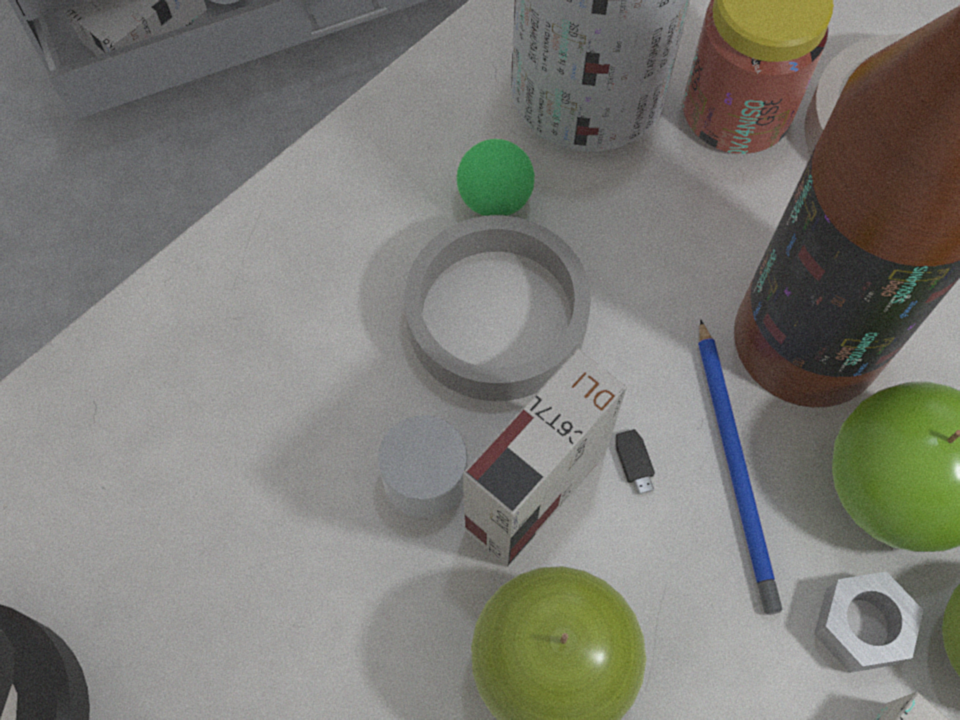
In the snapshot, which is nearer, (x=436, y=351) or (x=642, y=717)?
(x=642, y=717)

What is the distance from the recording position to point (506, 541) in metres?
0.504

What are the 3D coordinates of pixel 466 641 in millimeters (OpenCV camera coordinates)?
(-6, 128, 530)

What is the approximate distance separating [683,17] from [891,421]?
21.5cm

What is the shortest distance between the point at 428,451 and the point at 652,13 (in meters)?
0.224

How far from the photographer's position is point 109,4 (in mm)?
1618

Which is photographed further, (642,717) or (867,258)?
(642,717)

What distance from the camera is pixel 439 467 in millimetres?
531

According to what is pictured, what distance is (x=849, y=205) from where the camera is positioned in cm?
42.8

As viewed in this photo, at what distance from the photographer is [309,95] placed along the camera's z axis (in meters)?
1.782

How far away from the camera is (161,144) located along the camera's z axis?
1747 millimetres

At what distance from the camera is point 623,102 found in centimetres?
58.8

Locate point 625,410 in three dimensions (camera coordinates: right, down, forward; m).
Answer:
(0.072, 0.025, 0.574)

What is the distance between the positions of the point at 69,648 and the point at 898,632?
14.53 inches

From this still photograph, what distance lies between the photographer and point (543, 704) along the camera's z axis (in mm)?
461

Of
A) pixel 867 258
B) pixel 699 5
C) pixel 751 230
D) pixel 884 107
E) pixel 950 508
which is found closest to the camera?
pixel 884 107

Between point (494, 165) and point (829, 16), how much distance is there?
0.174 metres
